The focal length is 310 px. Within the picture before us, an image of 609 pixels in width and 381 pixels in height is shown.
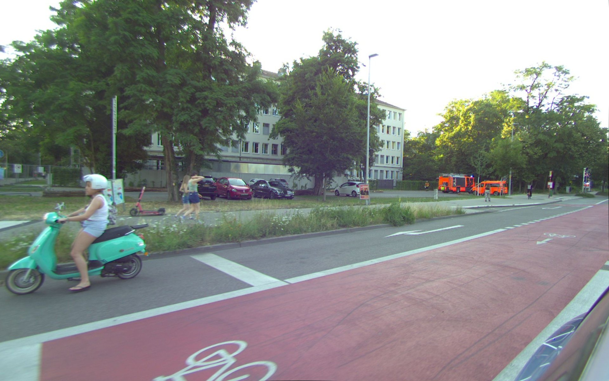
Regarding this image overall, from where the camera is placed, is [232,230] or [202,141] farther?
[202,141]

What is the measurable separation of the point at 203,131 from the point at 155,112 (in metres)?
2.98

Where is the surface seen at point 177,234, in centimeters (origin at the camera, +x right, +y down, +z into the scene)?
(-297, 111, 763)

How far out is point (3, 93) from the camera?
15.9m

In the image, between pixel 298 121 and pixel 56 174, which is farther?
pixel 56 174

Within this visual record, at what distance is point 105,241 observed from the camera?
4.92m

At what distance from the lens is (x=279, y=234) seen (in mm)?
8989

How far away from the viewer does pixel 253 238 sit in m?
8.41

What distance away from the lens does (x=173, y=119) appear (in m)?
14.5

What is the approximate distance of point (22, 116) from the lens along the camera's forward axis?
50.7 feet

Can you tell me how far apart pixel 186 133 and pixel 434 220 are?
12.0 meters

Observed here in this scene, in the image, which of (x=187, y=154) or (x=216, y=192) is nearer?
(x=187, y=154)

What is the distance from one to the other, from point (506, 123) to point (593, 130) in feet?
38.5

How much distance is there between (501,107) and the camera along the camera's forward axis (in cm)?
6650

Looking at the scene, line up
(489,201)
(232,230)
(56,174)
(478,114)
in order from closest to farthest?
1. (232,230)
2. (489,201)
3. (56,174)
4. (478,114)

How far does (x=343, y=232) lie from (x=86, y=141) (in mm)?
16746

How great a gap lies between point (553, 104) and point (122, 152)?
59961 mm

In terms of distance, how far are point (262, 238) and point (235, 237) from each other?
76cm

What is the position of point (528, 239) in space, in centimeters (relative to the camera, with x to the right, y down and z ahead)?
(644, 142, 887)

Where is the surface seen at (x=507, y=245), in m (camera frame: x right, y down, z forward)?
(5.26, 1.43, 7.99)

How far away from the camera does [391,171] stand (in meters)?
70.5

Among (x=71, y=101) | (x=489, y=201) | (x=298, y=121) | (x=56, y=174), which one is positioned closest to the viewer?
(x=71, y=101)

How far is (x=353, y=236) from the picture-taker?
31.0ft
